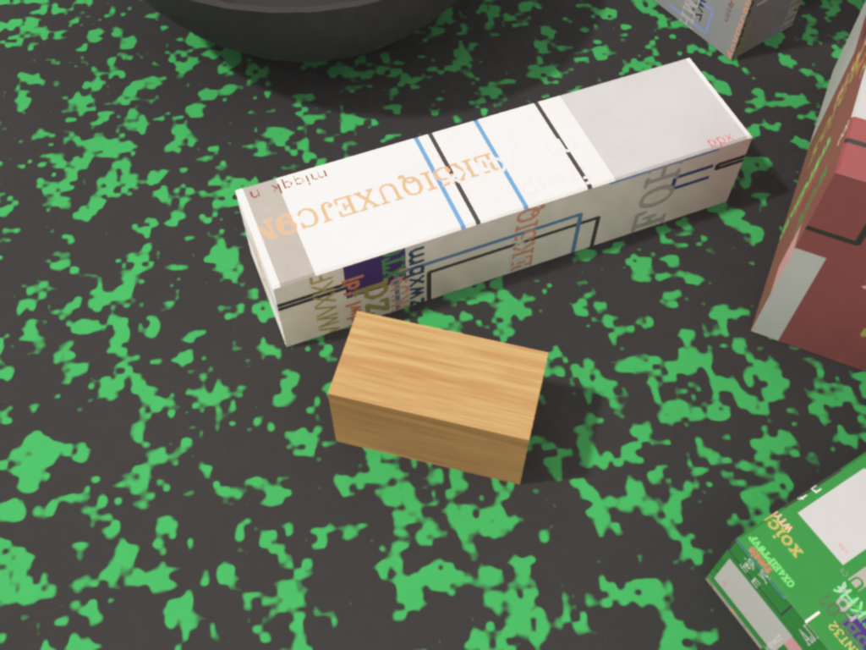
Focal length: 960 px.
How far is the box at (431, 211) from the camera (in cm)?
34.6
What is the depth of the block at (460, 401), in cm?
29.2
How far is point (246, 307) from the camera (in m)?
0.346
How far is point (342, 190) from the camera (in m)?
0.328
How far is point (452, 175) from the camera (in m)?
0.332
